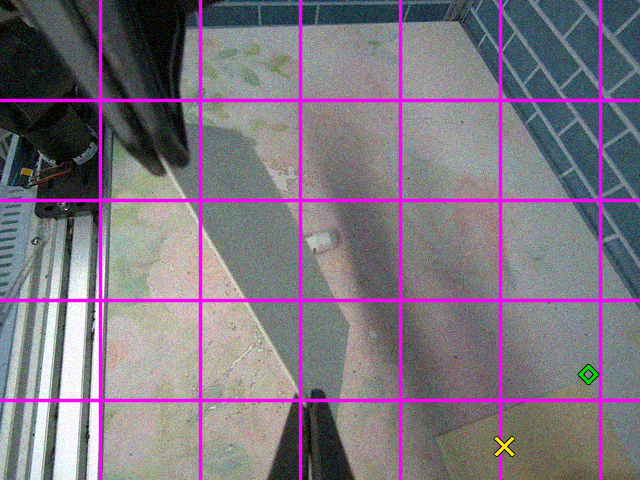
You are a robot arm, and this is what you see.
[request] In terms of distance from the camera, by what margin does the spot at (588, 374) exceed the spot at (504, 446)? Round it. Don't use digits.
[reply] five centimetres
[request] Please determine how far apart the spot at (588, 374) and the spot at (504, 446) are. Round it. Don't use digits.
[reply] sixteen centimetres
